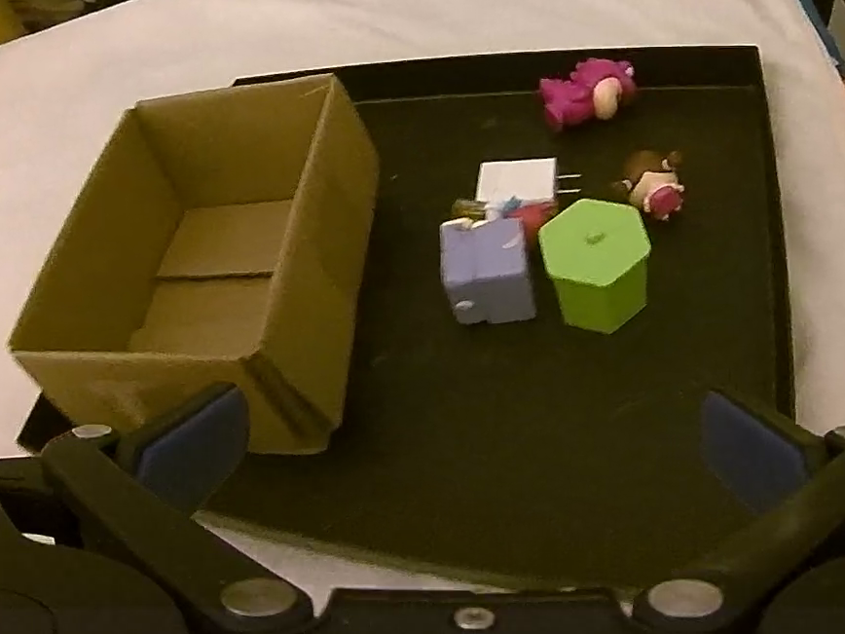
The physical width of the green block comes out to 4.9 centimeters.
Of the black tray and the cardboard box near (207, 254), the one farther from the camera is the cardboard box.
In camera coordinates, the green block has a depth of 35.4 centimeters.
